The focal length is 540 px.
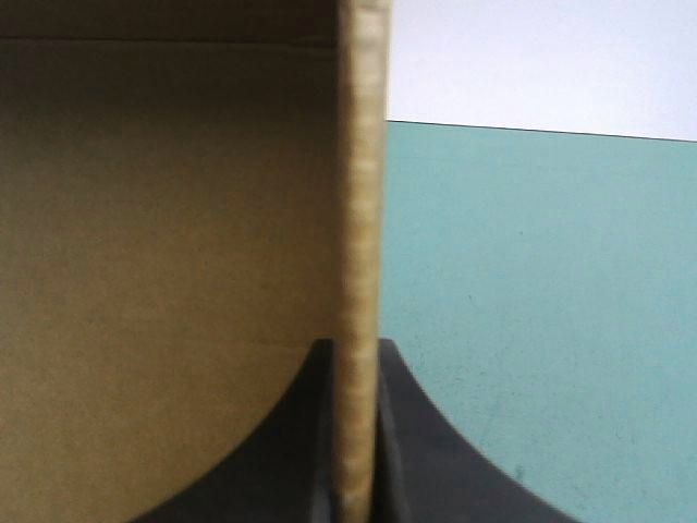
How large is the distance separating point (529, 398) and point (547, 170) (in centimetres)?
24.7

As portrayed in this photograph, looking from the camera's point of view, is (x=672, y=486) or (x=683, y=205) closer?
(x=672, y=486)

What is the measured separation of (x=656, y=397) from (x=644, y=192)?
0.699ft

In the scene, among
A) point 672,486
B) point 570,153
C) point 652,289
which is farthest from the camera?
point 570,153

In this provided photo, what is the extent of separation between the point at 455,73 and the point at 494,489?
580 mm

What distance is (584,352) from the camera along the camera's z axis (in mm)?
451

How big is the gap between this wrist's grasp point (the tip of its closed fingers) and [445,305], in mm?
370

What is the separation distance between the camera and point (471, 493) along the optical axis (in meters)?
0.066

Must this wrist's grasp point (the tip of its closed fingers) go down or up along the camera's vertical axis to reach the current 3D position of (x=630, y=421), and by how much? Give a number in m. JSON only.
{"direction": "down", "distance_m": 0.110}

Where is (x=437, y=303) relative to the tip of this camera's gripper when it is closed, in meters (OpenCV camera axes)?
(0.080, 0.028, 0.360)

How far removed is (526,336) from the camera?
1.513 ft

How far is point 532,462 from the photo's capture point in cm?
40.4

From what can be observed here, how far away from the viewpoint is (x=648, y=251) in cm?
50.3

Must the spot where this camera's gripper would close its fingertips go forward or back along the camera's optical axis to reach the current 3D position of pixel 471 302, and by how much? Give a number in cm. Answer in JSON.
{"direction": "forward", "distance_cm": 35.9}

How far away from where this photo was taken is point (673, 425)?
0.414m

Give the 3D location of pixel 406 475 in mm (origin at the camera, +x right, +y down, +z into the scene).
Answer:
(8, 31, 70)

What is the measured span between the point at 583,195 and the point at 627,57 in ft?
0.521

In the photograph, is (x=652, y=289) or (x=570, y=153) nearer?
(x=652, y=289)

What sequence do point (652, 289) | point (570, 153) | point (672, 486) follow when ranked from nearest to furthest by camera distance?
point (672, 486)
point (652, 289)
point (570, 153)

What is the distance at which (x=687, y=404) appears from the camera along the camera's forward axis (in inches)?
16.62

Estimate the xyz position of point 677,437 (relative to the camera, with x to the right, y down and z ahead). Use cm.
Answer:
(25.0, 15.2, 40.9)

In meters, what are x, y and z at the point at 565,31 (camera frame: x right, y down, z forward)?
(0.229, -0.214, 0.568)

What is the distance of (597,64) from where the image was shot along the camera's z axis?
1.886 ft

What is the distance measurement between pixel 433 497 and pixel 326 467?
15 millimetres

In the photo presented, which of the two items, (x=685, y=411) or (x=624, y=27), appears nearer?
(x=685, y=411)

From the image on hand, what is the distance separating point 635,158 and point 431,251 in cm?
24.7

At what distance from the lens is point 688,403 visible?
0.423m
